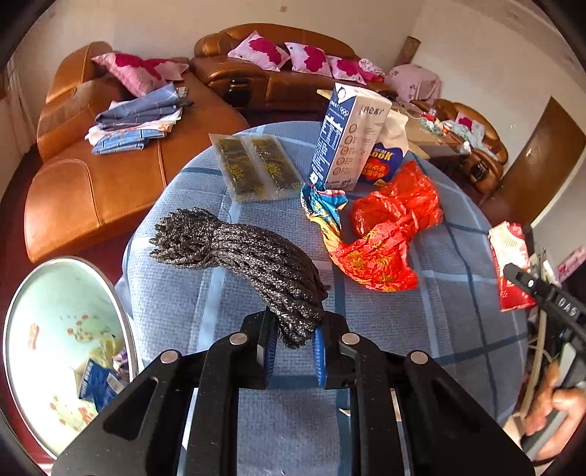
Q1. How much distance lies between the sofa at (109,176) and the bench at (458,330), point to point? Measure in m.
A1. 0.893

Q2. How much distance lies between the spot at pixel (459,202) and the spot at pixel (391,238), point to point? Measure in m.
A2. 0.299

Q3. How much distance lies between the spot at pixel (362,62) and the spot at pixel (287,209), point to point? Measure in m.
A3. 2.927

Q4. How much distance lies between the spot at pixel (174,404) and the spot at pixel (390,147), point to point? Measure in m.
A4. 0.323

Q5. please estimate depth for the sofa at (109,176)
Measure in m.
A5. 0.519

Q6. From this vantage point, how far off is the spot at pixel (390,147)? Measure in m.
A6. 0.264

